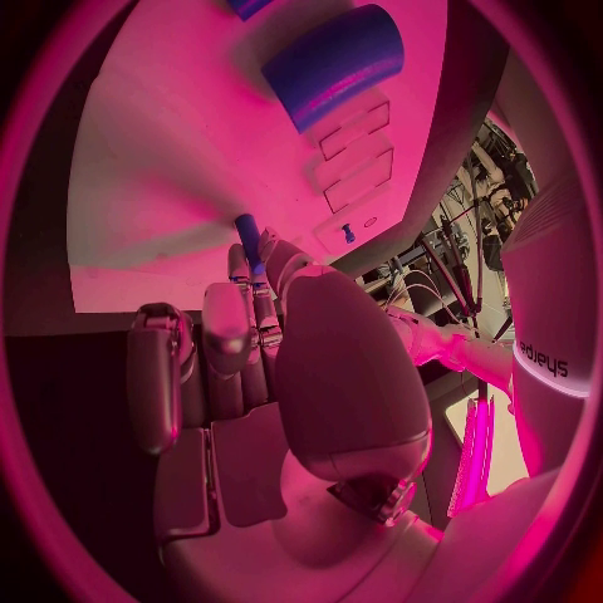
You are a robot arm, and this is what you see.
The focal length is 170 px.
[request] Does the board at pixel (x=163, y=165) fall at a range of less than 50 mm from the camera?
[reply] no
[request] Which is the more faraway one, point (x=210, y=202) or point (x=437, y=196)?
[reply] point (x=437, y=196)
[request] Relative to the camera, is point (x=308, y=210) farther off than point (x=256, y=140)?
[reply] yes
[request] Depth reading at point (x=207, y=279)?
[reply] 198 mm
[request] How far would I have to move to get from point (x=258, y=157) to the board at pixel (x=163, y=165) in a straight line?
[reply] 60 mm
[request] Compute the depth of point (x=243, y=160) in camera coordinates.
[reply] 94 mm
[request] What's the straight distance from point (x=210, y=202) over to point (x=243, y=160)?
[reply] 35 mm
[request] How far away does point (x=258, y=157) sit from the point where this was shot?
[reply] 97 mm
